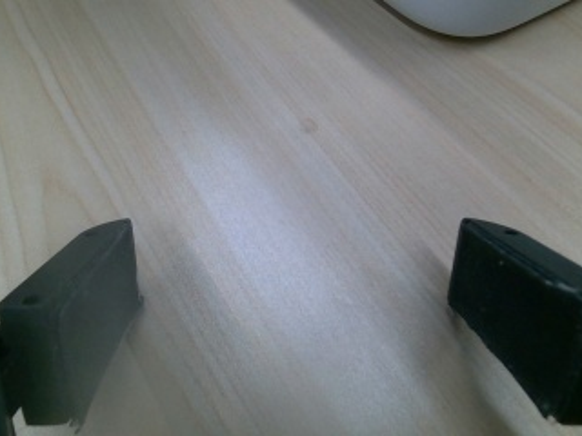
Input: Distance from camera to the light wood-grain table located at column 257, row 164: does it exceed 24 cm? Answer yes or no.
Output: No
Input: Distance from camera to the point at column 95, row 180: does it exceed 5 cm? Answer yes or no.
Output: Yes
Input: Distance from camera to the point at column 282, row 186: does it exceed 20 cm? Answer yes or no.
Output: No
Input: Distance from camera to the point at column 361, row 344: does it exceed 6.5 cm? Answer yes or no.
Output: Yes
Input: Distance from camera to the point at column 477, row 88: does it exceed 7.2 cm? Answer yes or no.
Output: Yes
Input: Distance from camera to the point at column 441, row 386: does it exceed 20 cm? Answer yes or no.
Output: No
